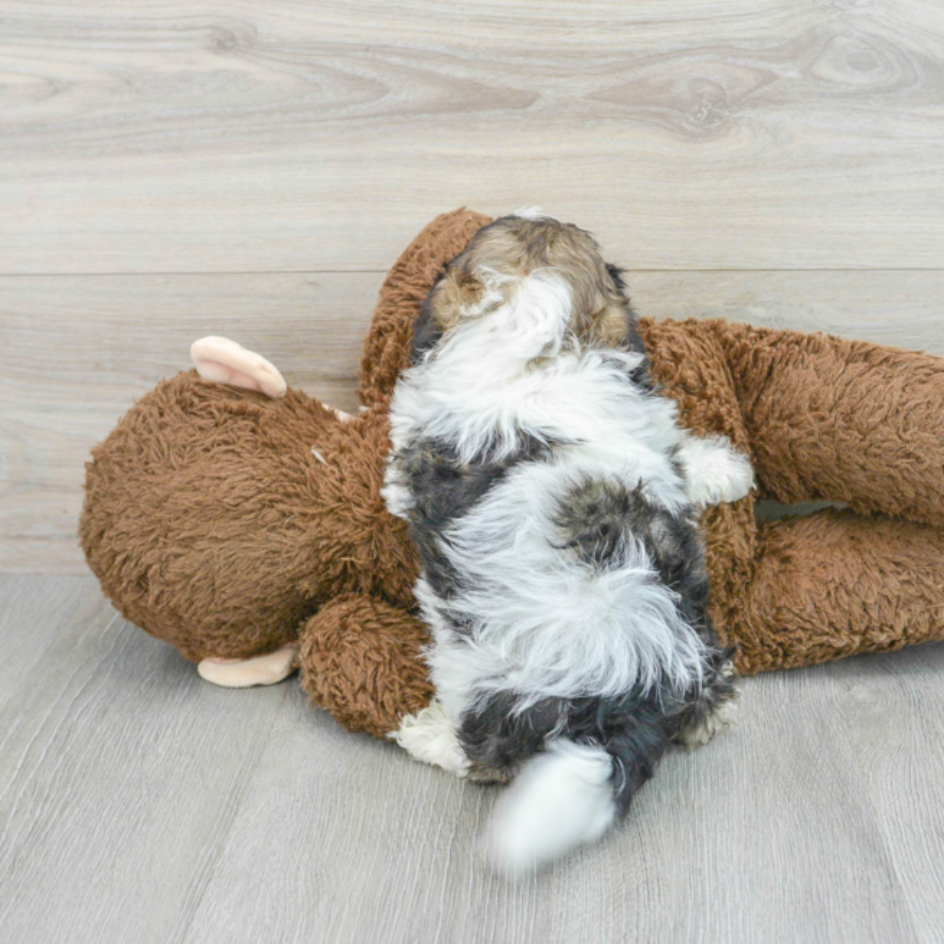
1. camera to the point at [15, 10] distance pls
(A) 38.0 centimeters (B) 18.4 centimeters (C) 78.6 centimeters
C
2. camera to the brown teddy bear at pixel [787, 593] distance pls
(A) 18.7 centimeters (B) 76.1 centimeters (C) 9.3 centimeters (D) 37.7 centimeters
B
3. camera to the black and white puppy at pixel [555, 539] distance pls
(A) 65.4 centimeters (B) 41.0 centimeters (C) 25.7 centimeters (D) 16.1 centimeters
A
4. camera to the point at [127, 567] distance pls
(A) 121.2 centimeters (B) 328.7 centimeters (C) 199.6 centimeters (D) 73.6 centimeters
D
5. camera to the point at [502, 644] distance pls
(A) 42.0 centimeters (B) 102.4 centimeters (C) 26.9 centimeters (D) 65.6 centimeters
D
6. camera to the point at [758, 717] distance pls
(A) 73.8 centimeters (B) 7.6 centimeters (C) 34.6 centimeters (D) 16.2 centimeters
A
